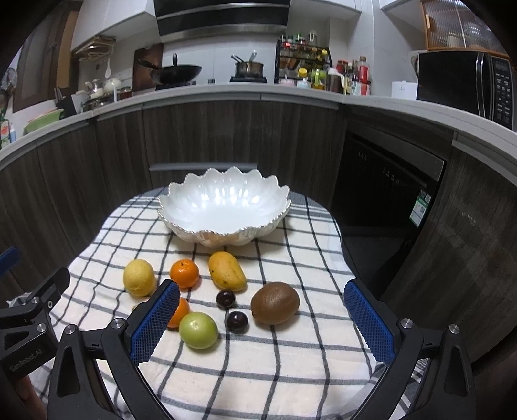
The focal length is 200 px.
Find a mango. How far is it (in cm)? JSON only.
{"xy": [226, 270], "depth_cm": 28.2}
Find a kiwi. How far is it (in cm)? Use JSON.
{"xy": [275, 302], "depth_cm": 22.3}
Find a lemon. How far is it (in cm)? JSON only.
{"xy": [139, 277], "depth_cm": 23.5}
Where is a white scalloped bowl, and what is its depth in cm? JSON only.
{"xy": [223, 205], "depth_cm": 48.5}
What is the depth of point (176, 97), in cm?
71.5
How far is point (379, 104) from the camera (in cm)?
44.7
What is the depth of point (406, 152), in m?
0.39
